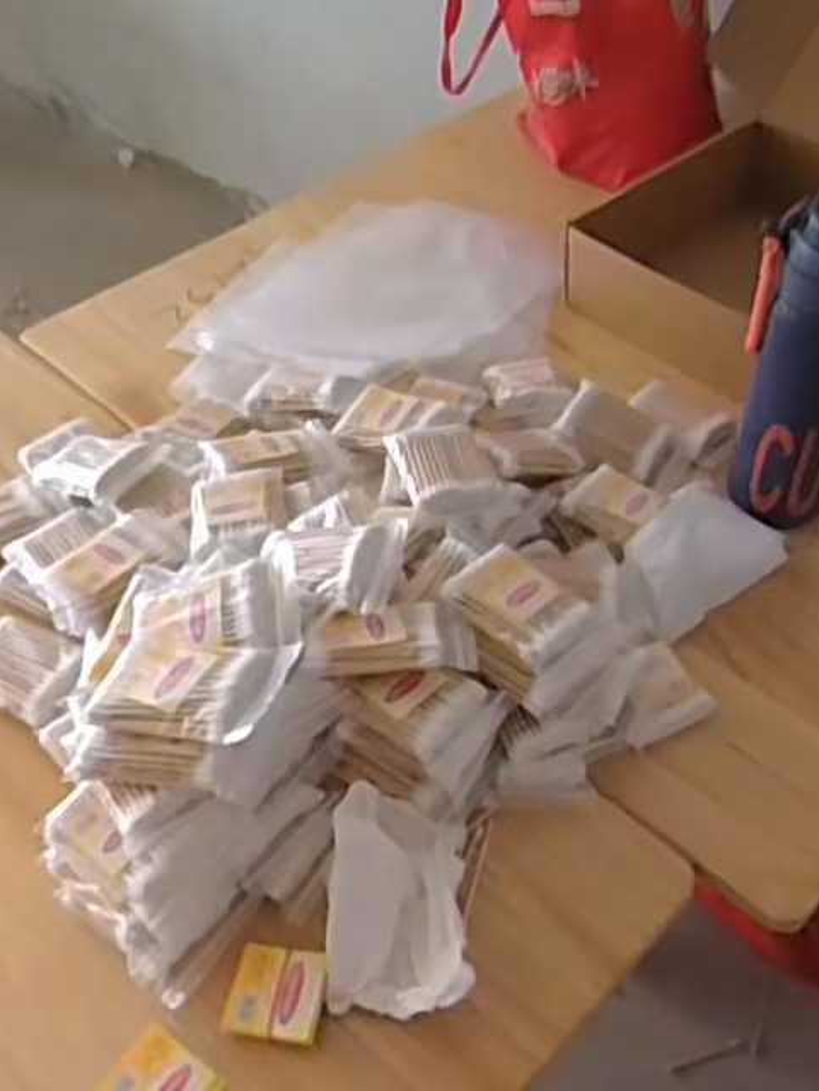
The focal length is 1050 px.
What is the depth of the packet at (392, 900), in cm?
52.2
